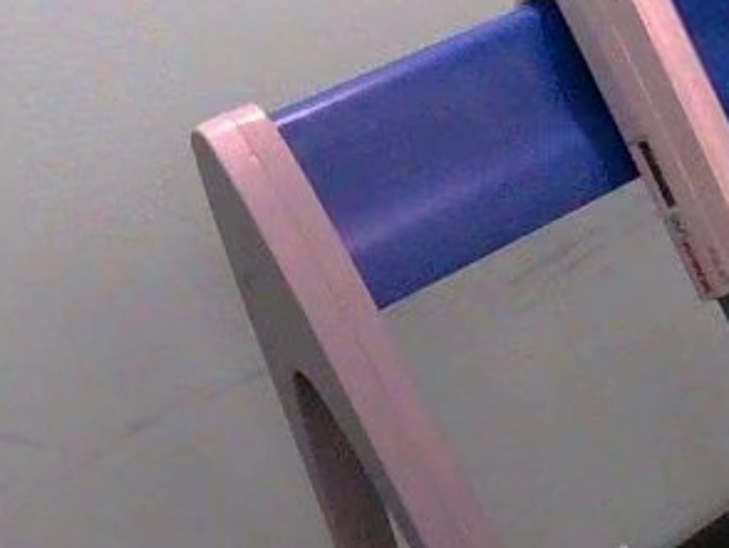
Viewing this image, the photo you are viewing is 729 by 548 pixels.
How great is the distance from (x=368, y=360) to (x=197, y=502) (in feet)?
0.566

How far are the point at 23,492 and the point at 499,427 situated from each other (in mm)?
218

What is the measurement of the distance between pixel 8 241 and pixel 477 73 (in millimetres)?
200

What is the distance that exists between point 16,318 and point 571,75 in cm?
23.3

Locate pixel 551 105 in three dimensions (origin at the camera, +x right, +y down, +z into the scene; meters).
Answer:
(0.058, -0.052, 0.309)

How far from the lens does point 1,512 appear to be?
389 mm

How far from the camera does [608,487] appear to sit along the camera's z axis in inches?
19.12

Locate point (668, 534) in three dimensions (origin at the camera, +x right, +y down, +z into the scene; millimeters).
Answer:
(156, 134, 497)

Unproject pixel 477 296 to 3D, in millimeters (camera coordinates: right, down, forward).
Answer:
(53, 11, 461)

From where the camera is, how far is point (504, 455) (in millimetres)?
467

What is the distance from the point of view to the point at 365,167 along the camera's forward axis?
0.971 ft

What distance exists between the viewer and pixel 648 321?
0.490 meters

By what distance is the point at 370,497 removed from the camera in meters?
0.348

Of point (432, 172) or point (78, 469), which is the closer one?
point (432, 172)

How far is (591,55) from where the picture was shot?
30.0 centimetres

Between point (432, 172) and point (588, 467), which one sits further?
point (588, 467)

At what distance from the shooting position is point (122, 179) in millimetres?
403

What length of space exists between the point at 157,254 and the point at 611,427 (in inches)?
9.38

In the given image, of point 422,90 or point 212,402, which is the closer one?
point 422,90

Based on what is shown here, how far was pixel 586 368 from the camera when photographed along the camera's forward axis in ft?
1.578

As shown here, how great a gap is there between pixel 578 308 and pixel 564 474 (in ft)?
0.269
